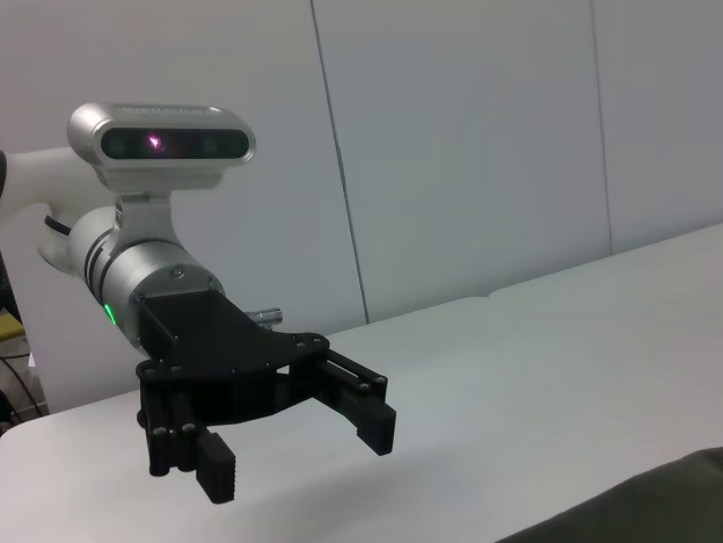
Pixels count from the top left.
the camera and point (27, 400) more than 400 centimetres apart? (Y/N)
N.
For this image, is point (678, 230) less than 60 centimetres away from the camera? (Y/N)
N.
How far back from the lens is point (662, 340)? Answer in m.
Depth: 0.697 metres.
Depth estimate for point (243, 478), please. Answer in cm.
Roughly 57.1 centimetres.
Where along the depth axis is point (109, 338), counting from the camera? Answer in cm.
That's 83.1 centimetres.
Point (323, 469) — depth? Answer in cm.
Approximately 56.0 centimetres.
